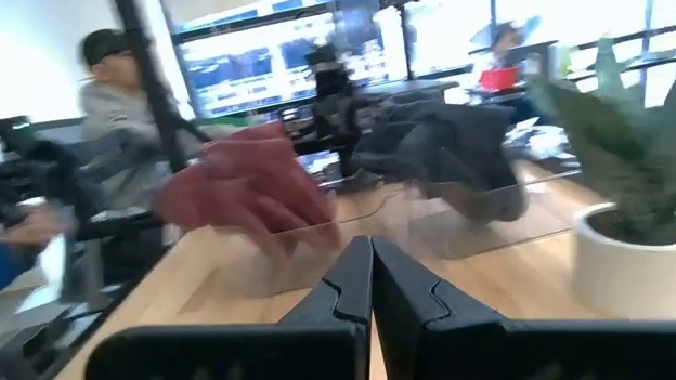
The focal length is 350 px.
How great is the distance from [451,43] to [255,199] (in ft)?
10.086

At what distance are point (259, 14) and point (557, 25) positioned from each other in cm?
255.8

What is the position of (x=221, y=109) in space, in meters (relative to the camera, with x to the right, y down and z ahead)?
(-1.075, -0.741, 3.239)

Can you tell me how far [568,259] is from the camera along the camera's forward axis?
15.64 inches

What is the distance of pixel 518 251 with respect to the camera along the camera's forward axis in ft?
1.416

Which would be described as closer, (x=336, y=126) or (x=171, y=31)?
(x=336, y=126)

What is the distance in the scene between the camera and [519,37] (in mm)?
3003

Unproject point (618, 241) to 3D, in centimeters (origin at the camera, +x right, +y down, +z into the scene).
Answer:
(23.3, 4.3, 28.8)

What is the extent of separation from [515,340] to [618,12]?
13.347ft

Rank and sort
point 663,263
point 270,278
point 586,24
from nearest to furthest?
point 663,263
point 270,278
point 586,24

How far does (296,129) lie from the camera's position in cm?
58.3

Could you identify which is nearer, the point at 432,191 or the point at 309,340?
the point at 309,340

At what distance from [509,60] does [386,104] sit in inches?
92.89

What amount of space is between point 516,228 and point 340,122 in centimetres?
29.4

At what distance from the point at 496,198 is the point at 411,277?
0.404m

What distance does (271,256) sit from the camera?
0.436 meters

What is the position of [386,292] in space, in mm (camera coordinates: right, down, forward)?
(11, 24, 80)

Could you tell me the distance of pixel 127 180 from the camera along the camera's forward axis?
86.1 centimetres

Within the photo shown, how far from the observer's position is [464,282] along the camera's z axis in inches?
15.57

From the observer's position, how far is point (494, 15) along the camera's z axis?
2942 mm

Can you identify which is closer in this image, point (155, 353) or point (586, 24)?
point (155, 353)

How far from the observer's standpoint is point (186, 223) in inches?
16.53

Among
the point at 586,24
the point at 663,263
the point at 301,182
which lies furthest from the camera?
the point at 586,24
